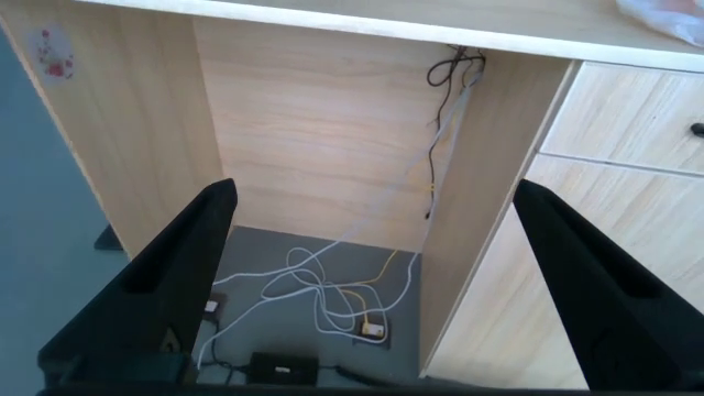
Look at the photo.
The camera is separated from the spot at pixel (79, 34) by fifty-nine centimetres.
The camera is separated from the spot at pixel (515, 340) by eighty-two centimetres.
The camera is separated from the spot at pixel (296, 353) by one hundred six centimetres.
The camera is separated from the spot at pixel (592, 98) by forty-two centimetres.
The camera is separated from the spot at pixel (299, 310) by one hundred fifteen centimetres.
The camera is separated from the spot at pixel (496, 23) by forty-one centimetres.
